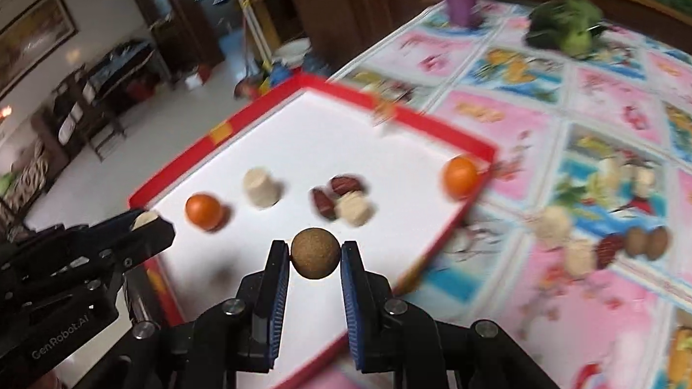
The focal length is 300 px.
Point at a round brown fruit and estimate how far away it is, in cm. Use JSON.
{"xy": [314, 252], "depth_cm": 11.1}
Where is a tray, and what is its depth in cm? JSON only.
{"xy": [464, 139], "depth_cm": 21.4}
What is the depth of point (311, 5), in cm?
145.6
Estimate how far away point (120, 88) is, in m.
3.28
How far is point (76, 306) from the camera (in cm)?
7.8
